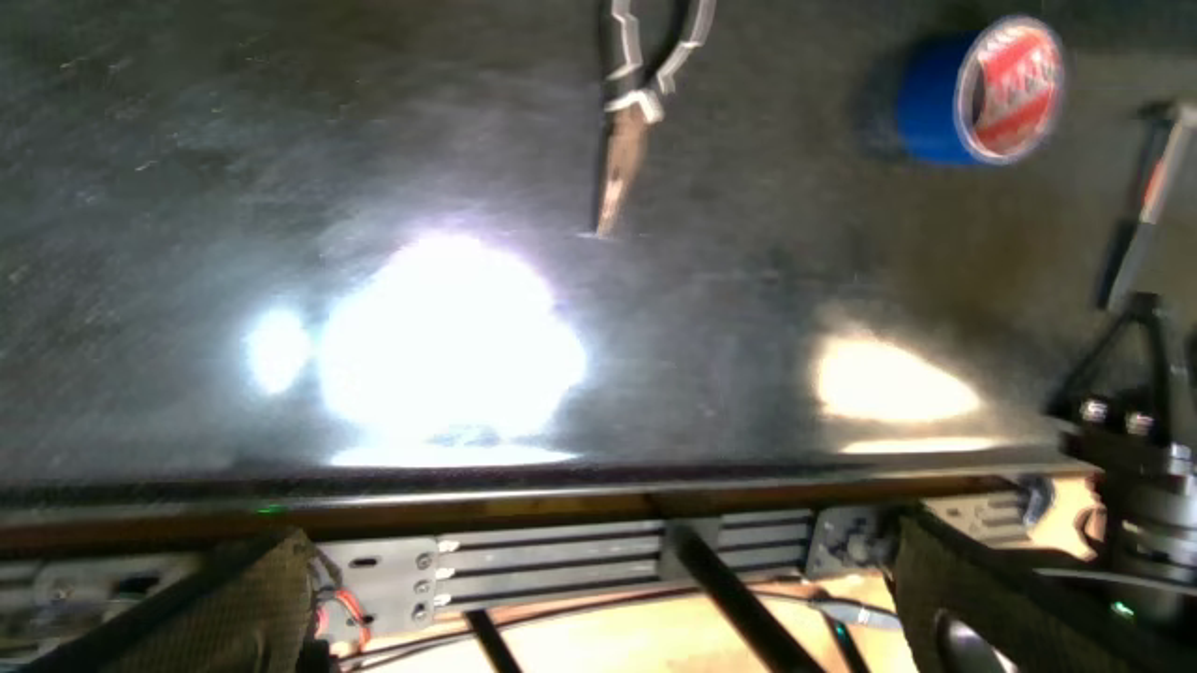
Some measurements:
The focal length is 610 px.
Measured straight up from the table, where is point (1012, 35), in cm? 4.8 centimetres
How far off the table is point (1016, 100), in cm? 3.4 centimetres
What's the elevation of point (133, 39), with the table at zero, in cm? 0.0 centimetres
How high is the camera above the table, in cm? 34.4 centimetres
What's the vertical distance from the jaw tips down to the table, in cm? 26.7 centimetres
